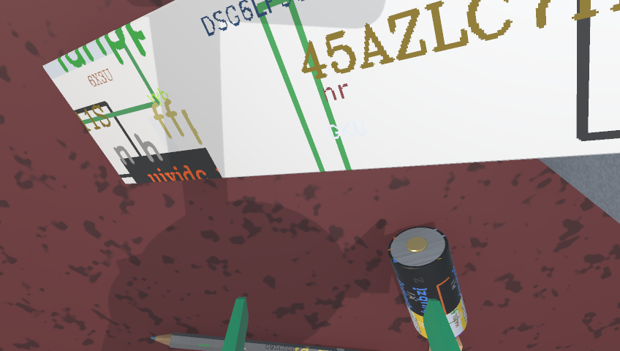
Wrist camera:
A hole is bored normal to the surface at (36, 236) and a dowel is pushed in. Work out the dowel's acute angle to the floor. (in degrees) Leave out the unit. 90
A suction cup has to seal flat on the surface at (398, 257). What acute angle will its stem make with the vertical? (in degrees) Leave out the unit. 89
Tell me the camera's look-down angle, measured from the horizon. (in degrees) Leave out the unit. 61
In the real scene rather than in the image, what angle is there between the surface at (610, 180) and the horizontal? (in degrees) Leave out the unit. 90
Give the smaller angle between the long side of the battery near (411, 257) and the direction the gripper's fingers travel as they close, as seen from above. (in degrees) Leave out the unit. 68
